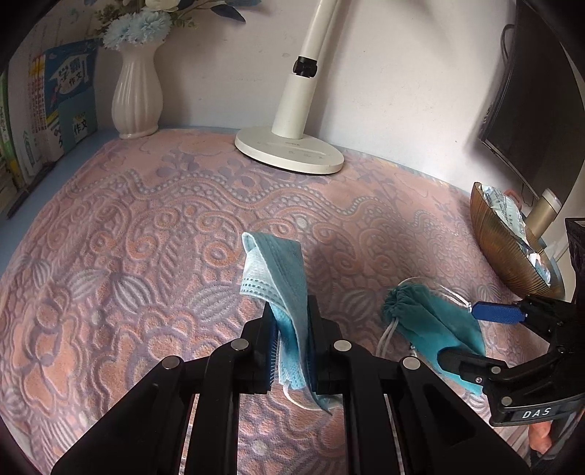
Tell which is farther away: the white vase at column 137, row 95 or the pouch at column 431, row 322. the white vase
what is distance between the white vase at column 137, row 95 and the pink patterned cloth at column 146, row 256 around 27.3 centimetres
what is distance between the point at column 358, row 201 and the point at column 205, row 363 around 22.9 centimetres
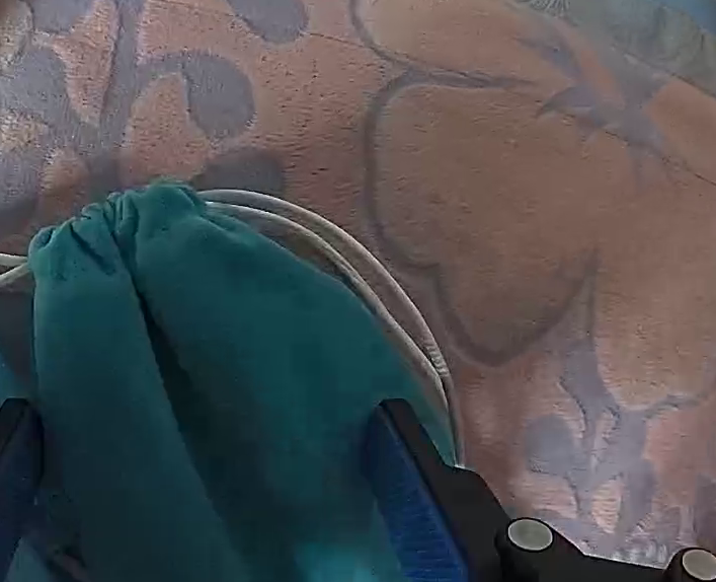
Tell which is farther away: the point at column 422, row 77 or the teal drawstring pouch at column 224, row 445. the point at column 422, row 77
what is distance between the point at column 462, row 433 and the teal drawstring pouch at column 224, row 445 around 5.8 centimetres
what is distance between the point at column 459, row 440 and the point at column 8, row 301 around 10.2 centimetres
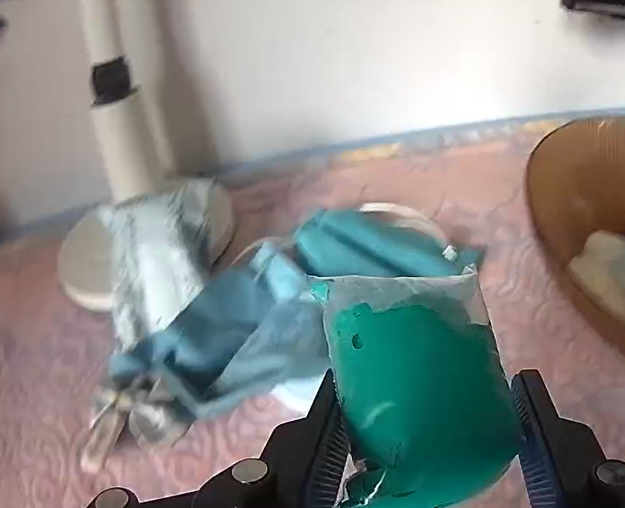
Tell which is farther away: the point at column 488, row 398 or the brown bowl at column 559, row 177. the brown bowl at column 559, row 177
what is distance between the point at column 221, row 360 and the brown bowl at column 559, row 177 around 25.1 centimetres
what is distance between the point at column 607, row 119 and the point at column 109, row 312 around 40.4 centimetres
